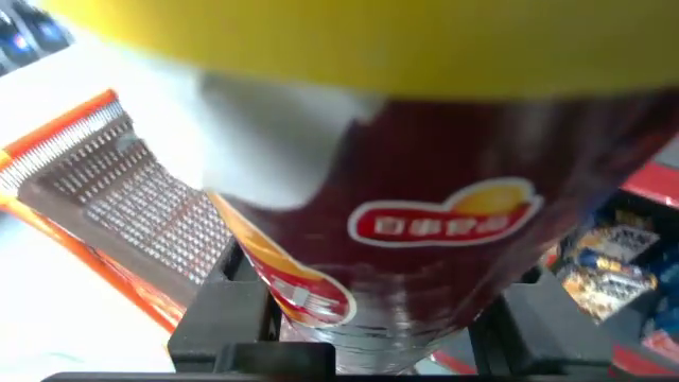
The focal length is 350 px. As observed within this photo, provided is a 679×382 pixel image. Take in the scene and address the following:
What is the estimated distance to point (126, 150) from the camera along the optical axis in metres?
0.538

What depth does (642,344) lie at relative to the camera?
68.8cm

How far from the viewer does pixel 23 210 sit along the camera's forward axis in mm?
434

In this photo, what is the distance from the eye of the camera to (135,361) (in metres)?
1.076

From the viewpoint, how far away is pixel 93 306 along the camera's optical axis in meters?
1.153

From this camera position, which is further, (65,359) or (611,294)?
(65,359)

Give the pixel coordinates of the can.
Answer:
(425, 211)

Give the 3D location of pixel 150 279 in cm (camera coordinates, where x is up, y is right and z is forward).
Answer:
(-10.1, -22.7, 41.4)

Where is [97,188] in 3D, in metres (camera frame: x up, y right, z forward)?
(0.011, -0.357, 0.508)

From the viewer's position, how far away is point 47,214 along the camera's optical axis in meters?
0.436

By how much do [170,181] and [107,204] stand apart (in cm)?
8.9

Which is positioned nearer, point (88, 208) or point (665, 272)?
point (88, 208)

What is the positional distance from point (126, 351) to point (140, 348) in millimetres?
43

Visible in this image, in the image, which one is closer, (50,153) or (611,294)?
(50,153)

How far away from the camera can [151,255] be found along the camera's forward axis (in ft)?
1.498

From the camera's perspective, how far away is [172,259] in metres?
0.459

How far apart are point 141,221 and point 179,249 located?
7.7cm

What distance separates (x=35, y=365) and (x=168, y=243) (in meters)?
1.031
